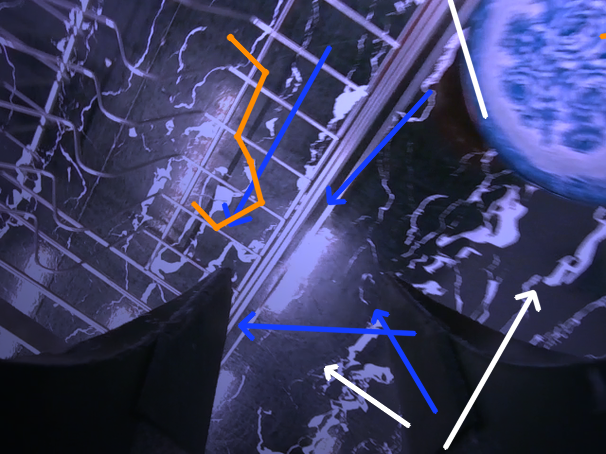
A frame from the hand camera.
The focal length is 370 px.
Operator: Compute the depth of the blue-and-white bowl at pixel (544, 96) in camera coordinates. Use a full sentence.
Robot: The camera is separated from the blue-and-white bowl at pixel (544, 96) by 169 millimetres.
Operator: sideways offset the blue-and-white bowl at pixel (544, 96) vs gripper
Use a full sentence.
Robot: Measured left/right from the fingertips, the blue-and-white bowl at pixel (544, 96) sits 112 millimetres right.
